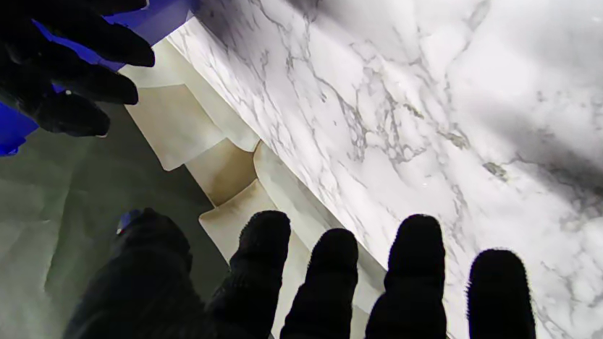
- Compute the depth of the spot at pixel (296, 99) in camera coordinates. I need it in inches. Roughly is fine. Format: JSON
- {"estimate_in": 14}
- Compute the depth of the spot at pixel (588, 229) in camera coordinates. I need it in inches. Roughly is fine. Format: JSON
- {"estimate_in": 7}
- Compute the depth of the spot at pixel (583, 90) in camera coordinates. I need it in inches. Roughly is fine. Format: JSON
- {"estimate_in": 5}
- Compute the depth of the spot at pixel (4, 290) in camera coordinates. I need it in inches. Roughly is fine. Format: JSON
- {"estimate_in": 27}
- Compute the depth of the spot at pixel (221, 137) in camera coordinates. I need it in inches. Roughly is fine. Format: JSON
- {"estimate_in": 34}
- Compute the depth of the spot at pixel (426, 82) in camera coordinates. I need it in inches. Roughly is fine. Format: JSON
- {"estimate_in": 8}
